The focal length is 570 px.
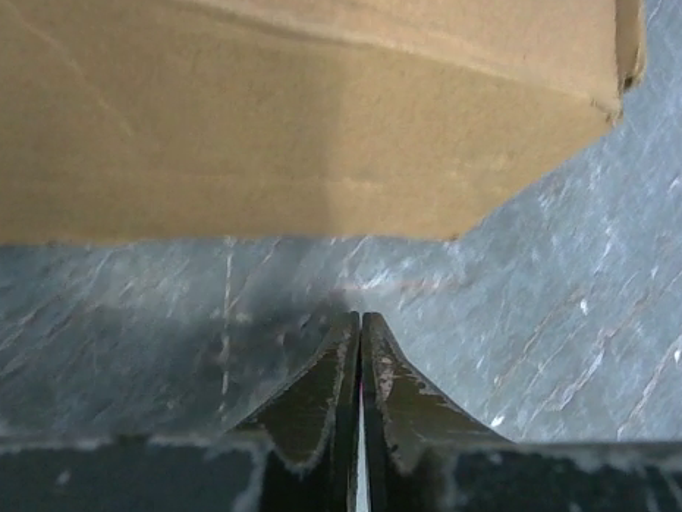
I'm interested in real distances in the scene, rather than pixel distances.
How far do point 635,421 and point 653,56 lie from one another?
15.6 centimetres

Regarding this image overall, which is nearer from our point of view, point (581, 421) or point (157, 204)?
point (157, 204)

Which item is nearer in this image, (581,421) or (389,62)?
(389,62)

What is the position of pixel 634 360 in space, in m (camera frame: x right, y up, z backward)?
(0.123, -0.044, -0.234)

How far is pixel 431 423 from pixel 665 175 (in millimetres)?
218

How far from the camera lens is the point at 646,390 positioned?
0.24m

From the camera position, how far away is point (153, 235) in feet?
0.40

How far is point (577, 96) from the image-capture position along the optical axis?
10.7cm

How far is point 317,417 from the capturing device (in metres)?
0.08

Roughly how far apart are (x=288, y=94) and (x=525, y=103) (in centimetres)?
4.6

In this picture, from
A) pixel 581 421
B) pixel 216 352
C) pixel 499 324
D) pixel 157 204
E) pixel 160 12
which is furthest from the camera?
pixel 581 421

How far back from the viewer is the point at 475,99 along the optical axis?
9.9cm

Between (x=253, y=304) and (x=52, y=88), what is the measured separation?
0.07m

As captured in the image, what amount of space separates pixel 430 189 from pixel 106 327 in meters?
0.08

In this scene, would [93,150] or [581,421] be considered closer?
[93,150]

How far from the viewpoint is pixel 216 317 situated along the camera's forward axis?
5.24 inches

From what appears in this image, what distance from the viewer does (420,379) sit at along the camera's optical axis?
99mm

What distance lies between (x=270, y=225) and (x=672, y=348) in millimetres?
209

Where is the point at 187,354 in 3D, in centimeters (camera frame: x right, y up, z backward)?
(-3.4, -2.2, -13.0)

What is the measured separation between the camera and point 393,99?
3.68 inches

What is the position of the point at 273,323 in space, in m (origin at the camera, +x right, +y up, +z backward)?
(-0.016, -0.016, -0.141)

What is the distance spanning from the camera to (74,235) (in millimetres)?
113

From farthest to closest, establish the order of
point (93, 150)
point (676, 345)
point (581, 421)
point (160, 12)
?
point (676, 345) → point (581, 421) → point (93, 150) → point (160, 12)
